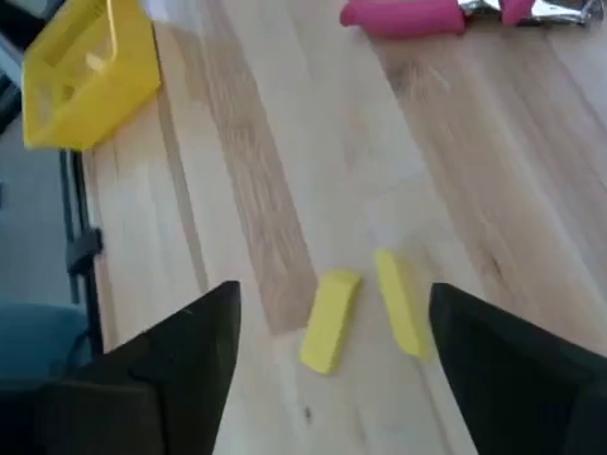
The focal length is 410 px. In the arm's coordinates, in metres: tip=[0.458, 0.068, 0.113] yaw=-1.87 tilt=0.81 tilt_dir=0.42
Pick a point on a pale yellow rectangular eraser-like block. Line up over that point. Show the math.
Pale yellow rectangular eraser-like block: pixel (335, 296)
Going straight down, the gripper lands at: (454, 306)
Error right in the picture ≈ -0.063 m
Error up in the picture ≈ 0.007 m
Picture right, in the arm's axes = (cos(yaw), sin(yaw)) = (cos(-1.87), sin(-1.87)) = (-0.295, -0.956)
Picture up, in the arm's axes = (-sin(yaw), cos(yaw)) = (0.956, -0.295)
Move = error right × picture right + error up × picture up = -0.063 × (-0.295, -0.956) + 0.007 × (0.956, -0.295) = (0.025, 0.058) m
Goal = tip + move = (0.458, 0.068) + (0.025, 0.058) = (0.483, 0.126) m
Length of the move = √(0.025² + 0.058²) = 0.063 m
Lined up before moving (within 0.02 m)? 0.063 ≥ 0.02, so no
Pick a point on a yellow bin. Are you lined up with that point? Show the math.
Yellow bin: pixel (67, 65)
Going straight down, the gripper lands at: (454, 306)
Error right in the picture ≈ -0.353 m
Error up in the picture ≈ 0.248 m
Picture right, in the arm's axes = (cos(yaw), sin(yaw)) = (cos(-1.87), sin(-1.87)) = (-0.295, -0.956)
Picture up, in the arm's axes = (-sin(yaw), cos(yaw)) = (0.956, -0.295)
Move = error right × picture right + error up × picture up = -0.353 × (-0.295, -0.956) + 0.248 × (0.956, -0.295) = (0.341, 0.264) m
Goal = tip + move = (0.458, 0.068) + (0.341, 0.264) = (0.799, 0.332) m
Length of the move = √(0.341² + 0.264²) = 0.431 m
Lined up (within 0.02 m)? 0.431 ≥ 0.02, so no
